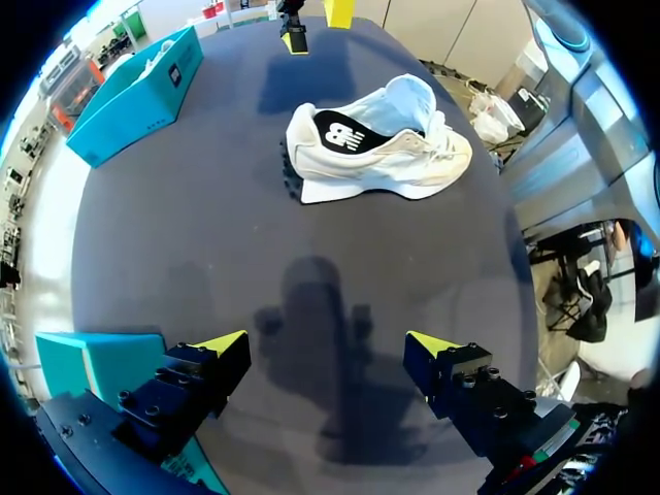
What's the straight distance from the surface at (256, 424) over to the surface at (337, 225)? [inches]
11.5

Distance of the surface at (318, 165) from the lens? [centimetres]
21.7

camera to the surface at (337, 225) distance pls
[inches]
11.0

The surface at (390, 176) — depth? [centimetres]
24.4

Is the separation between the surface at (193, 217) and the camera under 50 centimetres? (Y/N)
Y

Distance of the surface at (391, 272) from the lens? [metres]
0.269

